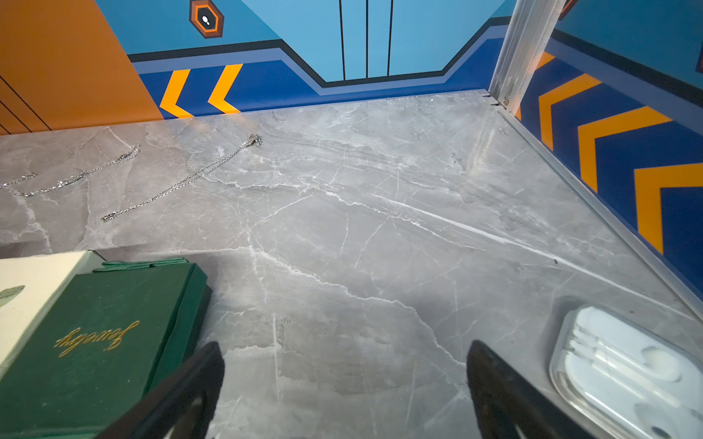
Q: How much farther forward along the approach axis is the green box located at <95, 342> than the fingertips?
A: around 3.1 centimeters
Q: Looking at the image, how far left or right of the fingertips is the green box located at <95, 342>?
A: 14.3 centimeters left
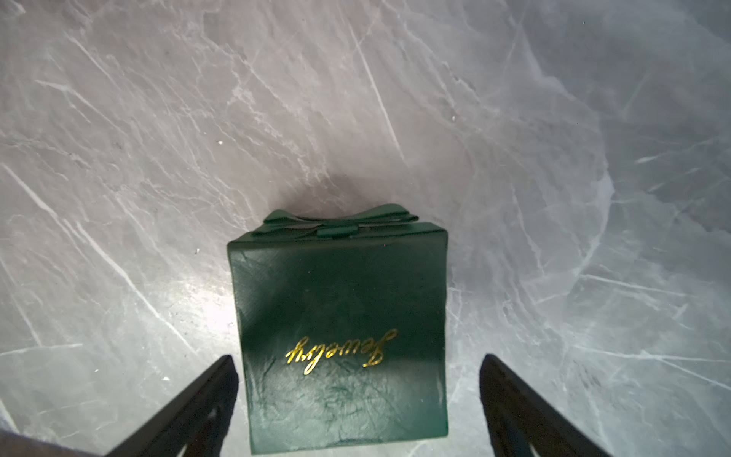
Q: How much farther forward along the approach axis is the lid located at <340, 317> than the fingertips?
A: around 0.8 centimeters
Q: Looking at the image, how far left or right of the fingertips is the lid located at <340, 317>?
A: 0.7 centimeters left
